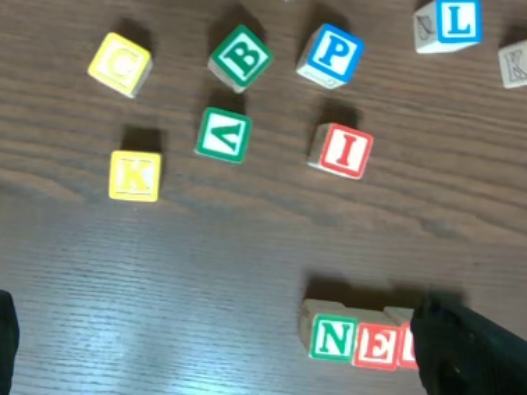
To center the gripper on the red-faced cube at x=342, y=143, go left or right?
Answer: Right
Compared with the jaws, is the green-faced cube at x=241, y=59 on the left or the right?
Answer: Right
Fingertips: closer than 100 mm to the yellow cube at x=120, y=66? (yes/no)
Answer: No
Camera distance of the green-faced cube at x=241, y=59? Report lengths in millimeters.
Answer: 287 mm
